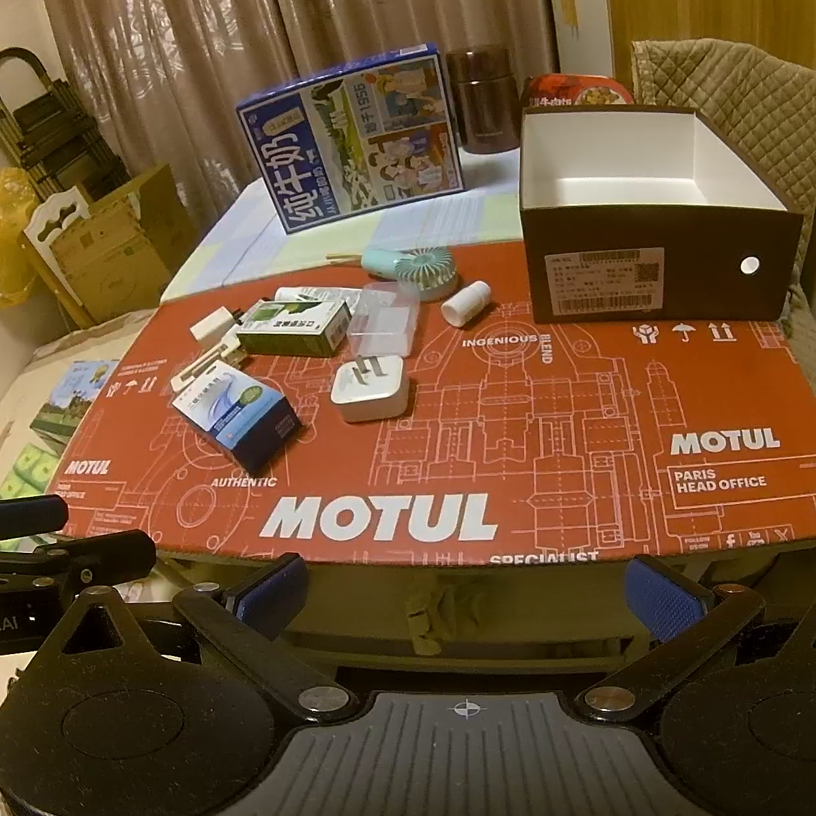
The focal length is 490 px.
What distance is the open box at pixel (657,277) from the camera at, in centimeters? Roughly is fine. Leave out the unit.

38

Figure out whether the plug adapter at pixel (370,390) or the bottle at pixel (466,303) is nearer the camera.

plug adapter

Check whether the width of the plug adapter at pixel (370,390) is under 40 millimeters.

no

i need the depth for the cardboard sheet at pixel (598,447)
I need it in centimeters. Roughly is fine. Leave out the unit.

34

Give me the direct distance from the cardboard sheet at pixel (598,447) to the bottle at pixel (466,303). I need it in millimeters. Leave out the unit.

187

